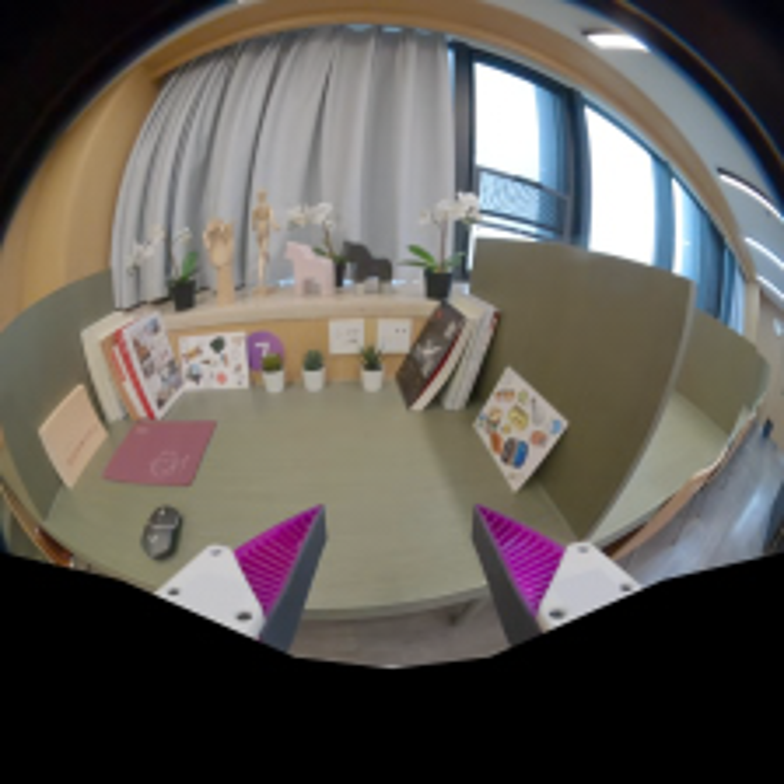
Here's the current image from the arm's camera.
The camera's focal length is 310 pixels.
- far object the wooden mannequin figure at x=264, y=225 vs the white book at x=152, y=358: The wooden mannequin figure
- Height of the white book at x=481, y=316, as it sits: 23.7cm
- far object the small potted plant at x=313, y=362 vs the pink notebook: The small potted plant
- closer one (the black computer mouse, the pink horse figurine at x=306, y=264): The black computer mouse
